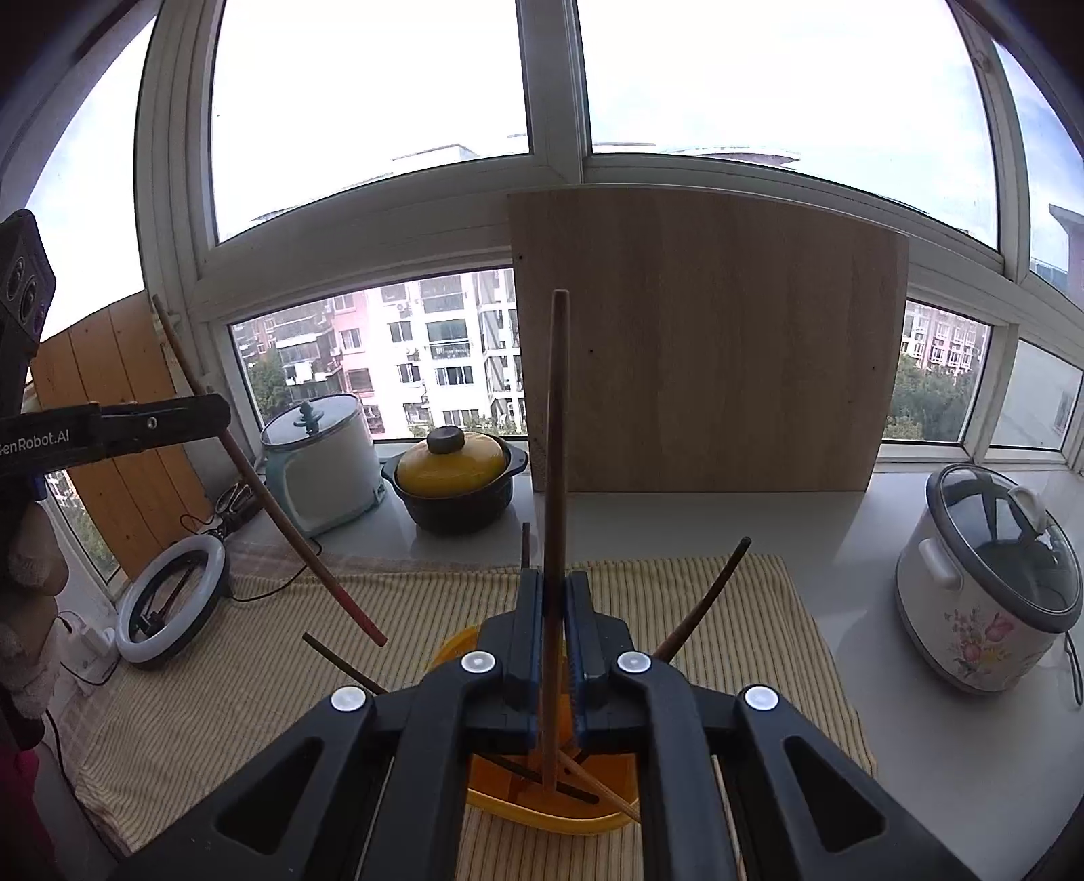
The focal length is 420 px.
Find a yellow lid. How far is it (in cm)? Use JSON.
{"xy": [453, 460], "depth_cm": 51.3}
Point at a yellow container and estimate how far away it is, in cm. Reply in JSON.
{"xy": [498, 790], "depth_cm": 25.5}
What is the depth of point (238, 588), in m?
0.45
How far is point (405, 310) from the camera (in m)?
0.60
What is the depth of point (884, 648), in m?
0.31
